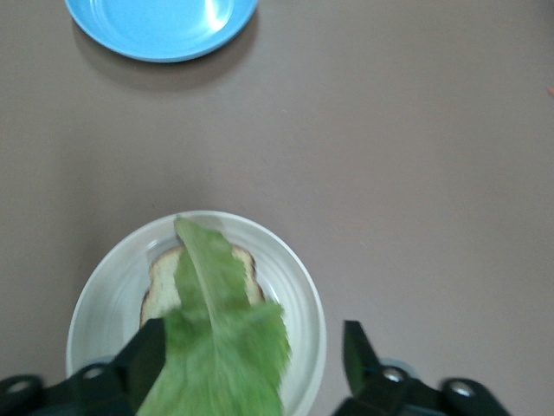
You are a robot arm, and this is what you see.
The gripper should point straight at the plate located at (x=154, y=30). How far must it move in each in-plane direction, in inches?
4.8 inches left and 9.0 inches up, then it's aligned.
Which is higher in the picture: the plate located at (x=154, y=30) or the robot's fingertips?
In the picture, the plate located at (x=154, y=30) appears higher than the robot's fingertips.
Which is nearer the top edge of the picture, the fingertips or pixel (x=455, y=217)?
Pixel (x=455, y=217) is closer to the top edge than the fingertips.
